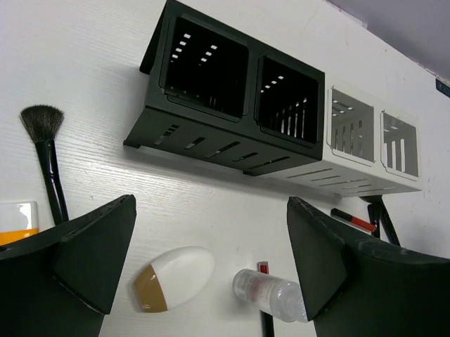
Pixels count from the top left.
How much further along its pointing direction must the tool tip go to reach the level of the sponge? Report lengths in centimeters. Just the number. Answer: 2.1
Would lining up on the sponge mean heading right? Return a boolean. Answer: False
